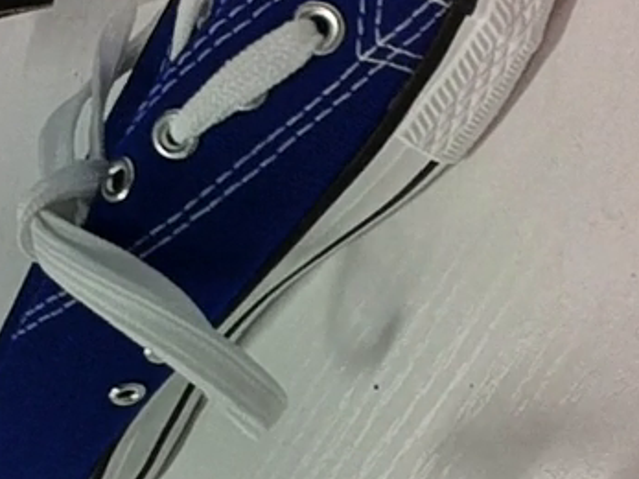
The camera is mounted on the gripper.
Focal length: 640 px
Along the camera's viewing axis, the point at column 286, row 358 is 16.3 centimeters out.
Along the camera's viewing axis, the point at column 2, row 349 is 13.1 centimeters out.
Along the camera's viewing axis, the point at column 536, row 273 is 12.6 centimeters out.
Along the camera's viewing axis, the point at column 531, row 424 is 12.3 centimeters out.
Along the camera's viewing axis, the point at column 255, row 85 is 11.0 centimeters out.
